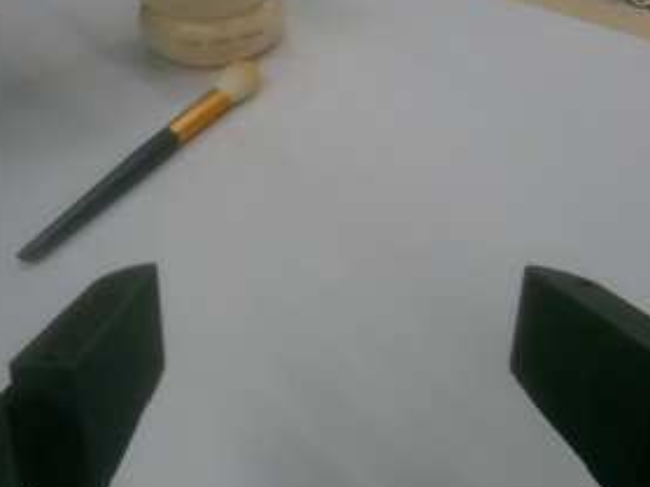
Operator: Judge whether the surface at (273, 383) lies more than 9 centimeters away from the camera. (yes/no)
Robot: Yes
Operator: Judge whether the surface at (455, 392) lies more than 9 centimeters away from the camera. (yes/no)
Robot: Yes
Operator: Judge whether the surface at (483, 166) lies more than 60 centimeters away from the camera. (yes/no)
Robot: No
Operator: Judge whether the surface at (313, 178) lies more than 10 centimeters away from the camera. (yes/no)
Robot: Yes
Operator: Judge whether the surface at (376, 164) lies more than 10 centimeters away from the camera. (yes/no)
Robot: Yes
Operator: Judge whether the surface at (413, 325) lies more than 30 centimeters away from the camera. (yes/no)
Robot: No
